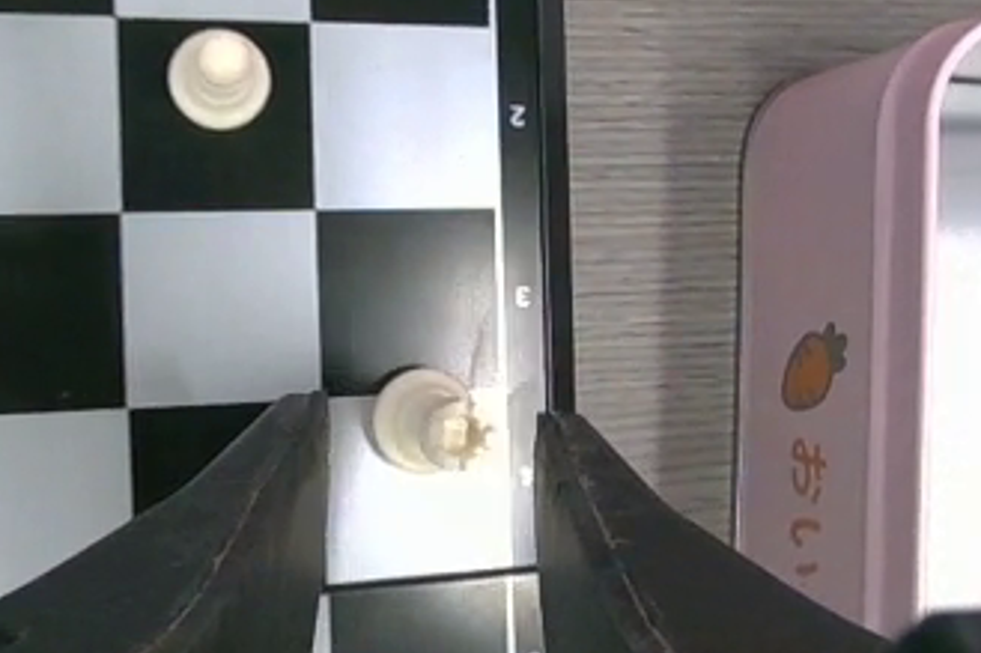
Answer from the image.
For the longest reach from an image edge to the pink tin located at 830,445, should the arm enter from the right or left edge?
Left
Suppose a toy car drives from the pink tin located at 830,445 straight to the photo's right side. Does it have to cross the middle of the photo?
No
